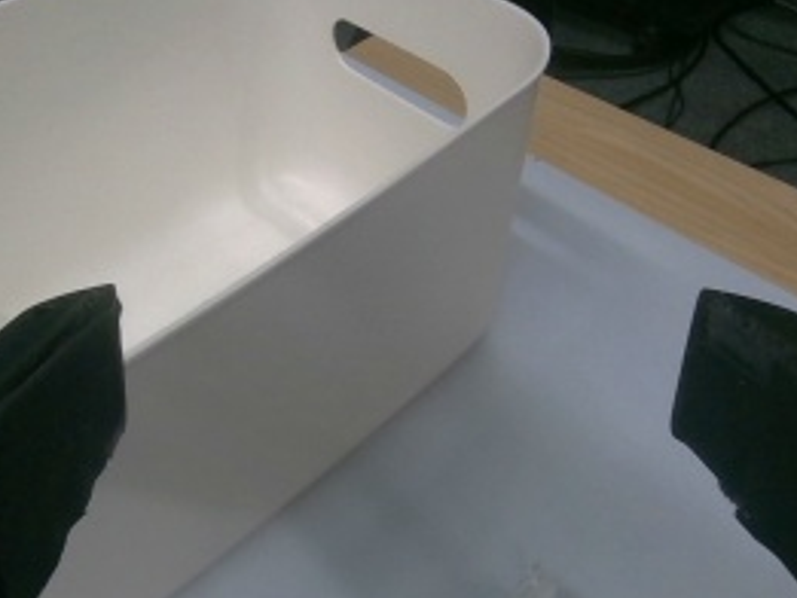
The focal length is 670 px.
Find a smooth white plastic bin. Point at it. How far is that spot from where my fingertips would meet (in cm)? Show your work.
Where the fingertips would meet: pixel (384, 324), depth ~ 11.2 cm
Smooth white plastic bin: pixel (132, 135), depth ~ 32.3 cm
Forward = object depth - fingertip depth = 32.3 - 11.2 = 21.1 cm
Right of the fingertips ~ -10.6 cm
Down from the fingertips ~ -8.0 cm
Distance = sqrt(forward**2 + right**2 + down**2) = sqrt(21.1**2 + (-10.6)**2 + (-8.0)**2) = 24.9 cm
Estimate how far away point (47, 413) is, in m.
0.071
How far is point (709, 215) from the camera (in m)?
0.378
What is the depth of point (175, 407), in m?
0.166
